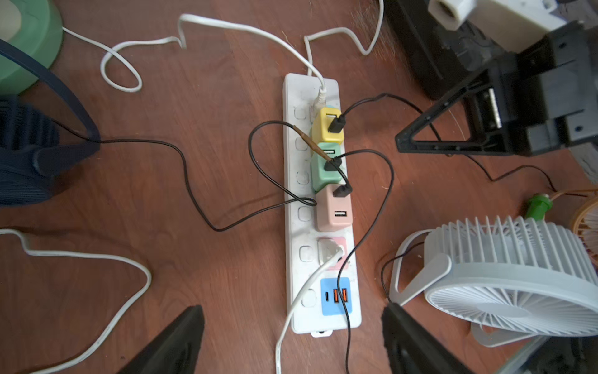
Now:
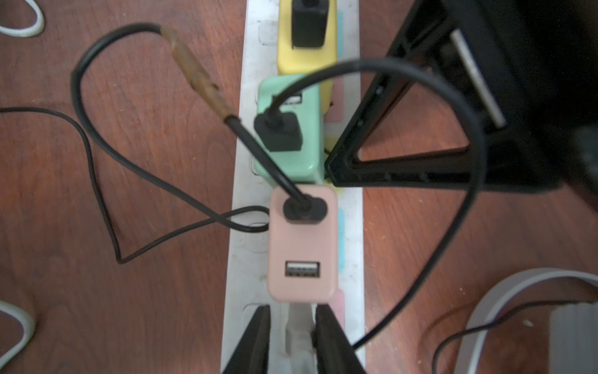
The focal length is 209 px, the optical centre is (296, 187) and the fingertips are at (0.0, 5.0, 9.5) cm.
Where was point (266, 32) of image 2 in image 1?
[299, 113]
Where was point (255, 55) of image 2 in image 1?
[291, 122]
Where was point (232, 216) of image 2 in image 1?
[287, 203]
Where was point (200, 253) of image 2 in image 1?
[258, 228]
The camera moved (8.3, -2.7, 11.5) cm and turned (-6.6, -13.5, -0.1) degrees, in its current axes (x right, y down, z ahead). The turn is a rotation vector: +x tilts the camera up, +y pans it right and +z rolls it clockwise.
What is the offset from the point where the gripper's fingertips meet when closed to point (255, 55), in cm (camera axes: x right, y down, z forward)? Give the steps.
Match in image 1: (291, 122)
Lens distortion: small
Without the rotation = (291, 122) rotated by (6.6, 13.5, 0.1) degrees = (342, 93)
Shift in x = 342 − 255 = 87 px
Pixels from centre = 342 − 296 = 46 px
Depth = (focal length × move right − pixels from centre × move ahead) / shift = (209 × 8.3 − 46 × 11.5) / 87 = (1734.7 − 529) / 87 = 1205.7 / 87 = 13.9 cm
Right of the camera ≈ -2.7 cm
Down from the camera ≈ -8.3 cm
From the fingertips = (right, down, depth) − fingertips = (-2.7, -8.3, 13.9) − (0.0, 5.0, 9.5) = (-2.7, -13.3, 4.4) cm
Between the fingers? no
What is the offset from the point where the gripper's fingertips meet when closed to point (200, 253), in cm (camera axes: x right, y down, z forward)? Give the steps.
Match in image 1: (258, 228)
Lens distortion: small
Without the rotation = (258, 228) rotated by (6.6, 13.5, 0.1) degrees = (308, 203)
Shift in x = 308 − 200 = 108 px
Pixels from centre = 308 − 296 = 12 px
Depth = (focal length × move right − pixels from centre × move ahead) / shift = (209 × 8.3 − 12 × 11.5) / 108 = (1734.7 − 138) / 108 = 1596.7 / 108 = 14.8 cm
Right of the camera ≈ -6.8 cm
Down from the camera ≈ 4.3 cm
From the fingertips = (right, down, depth) − fingertips = (-6.8, 4.3, 14.8) − (0.0, 5.0, 9.5) = (-6.8, -0.7, 5.3) cm
Between the fingers? no
